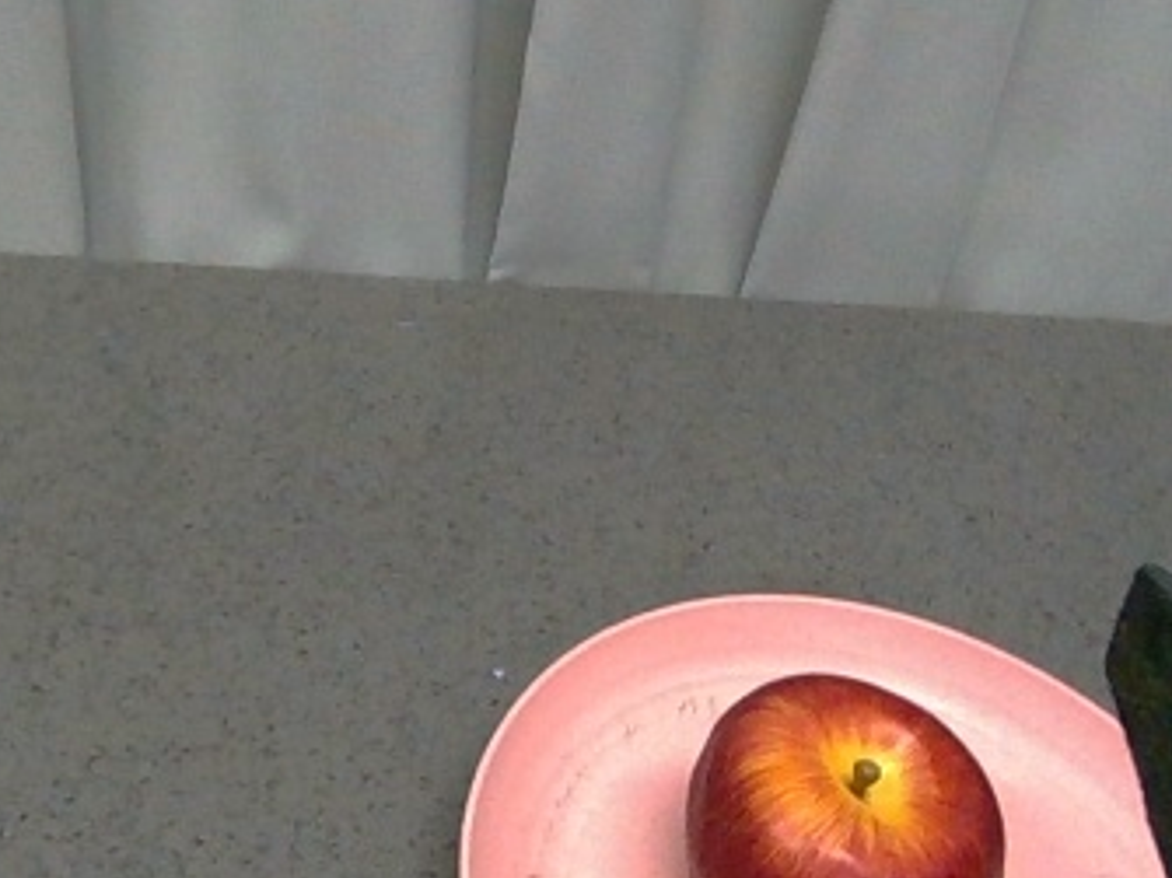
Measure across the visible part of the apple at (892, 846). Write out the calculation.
Actual size: about 7.8 cm
Opposite edges: (687, 846), (1005, 846)
Size in pixels = 1005 - 687 = 318 px
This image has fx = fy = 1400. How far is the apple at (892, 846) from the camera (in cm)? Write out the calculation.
Distance = focal length * actual size / size in pixels = 1400 * 7.8 / 318 = 34.3 cm
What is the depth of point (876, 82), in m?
0.625
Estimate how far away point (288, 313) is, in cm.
66.0
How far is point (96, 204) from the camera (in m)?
0.690
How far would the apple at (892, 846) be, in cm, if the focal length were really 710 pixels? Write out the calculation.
Distance = focal length * actual size / size in pixels = 710 * 7.8 / 318 = 17.4 cm
